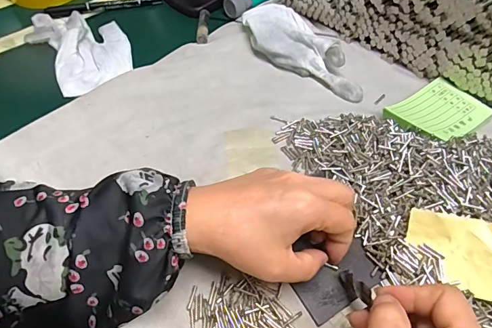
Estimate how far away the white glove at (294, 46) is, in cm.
43.5
